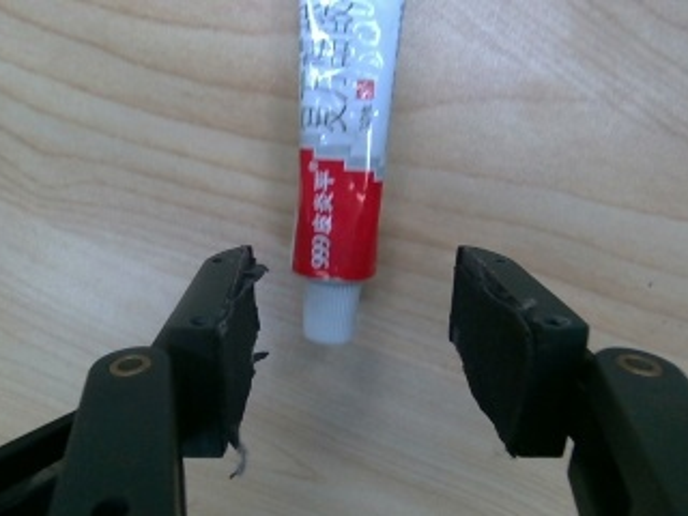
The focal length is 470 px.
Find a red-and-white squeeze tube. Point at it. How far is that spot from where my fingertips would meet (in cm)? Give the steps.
Where the fingertips would meet: at (354, 293), depth ≈ 11.2 cm
Red-and-white squeeze tube: at (342, 162), depth ≈ 10.2 cm
Forward = object depth − fingertip depth = 10.2 − 11.2 = -1.0 cm
Right of the fingertips ≈ -0.3 cm
Down from the fingertips ≈ -2.9 cm
Total distance = √(forward² + right² + down²) = √((-1.0)² + (-0.3)² + (-2.9)²) = 3.1 cm
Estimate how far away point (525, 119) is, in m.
0.116
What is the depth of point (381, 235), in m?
0.127
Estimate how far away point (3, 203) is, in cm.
12.7
